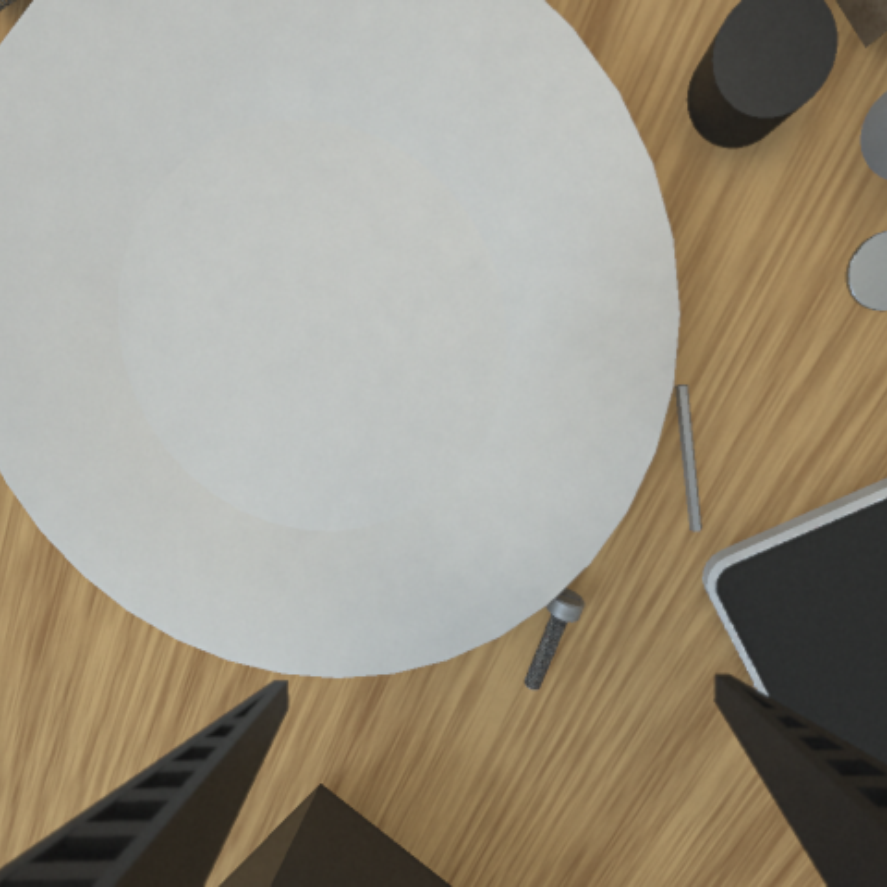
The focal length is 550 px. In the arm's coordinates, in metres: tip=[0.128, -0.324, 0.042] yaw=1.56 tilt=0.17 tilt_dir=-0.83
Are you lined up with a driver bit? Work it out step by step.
Driver bit: at (688, 457)
Where the gripper would land: (516, 566)
Offset right in the picture ≈ 0.050 m
Offset up in the picture ≈ 0.032 m
Picture right, in the arm's axes = (cos(yaw), sin(yaw)) = (cos(1.56), sin(1.56)) = (0.011, 1.000)
Picture up, in the arm's axes = (-sin(yaw), cos(yaw)) = (-1.000, 0.011)
Move = offset right * picture right + offset up * picture up = 0.050 * (0.011, 1.000) + 0.032 * (-1.000, 0.011) = (-0.031, 0.050) m
Target = tip + move = (0.128, -0.324) + (-0.031, 0.050) = (0.097, -0.274) m
Length of the move = sqrt((-0.031)^2 + 0.050^2) = 0.059 m
Lined up (within 0.02 m)? 0.059 >= 0.02, so no
